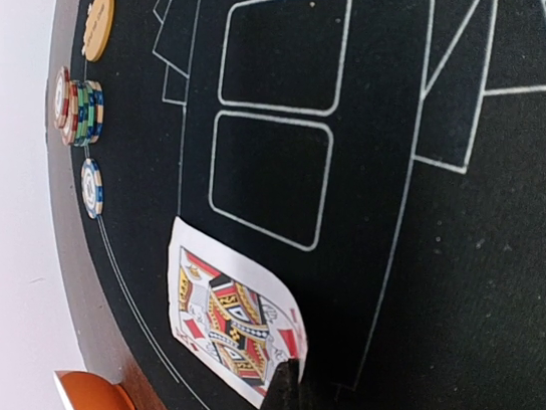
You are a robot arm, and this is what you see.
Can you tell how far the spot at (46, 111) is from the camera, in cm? The camera is 34.2 cm from the spot at (46, 111).
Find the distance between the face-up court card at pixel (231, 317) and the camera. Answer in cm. Approximately 11.4 cm.
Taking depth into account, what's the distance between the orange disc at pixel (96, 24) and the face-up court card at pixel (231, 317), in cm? About 19.4 cm.
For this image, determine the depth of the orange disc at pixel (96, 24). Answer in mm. Its depth is about 177 mm.
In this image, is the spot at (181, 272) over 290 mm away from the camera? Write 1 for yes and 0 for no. 0
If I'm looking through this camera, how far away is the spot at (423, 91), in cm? Close to 6.2 cm.
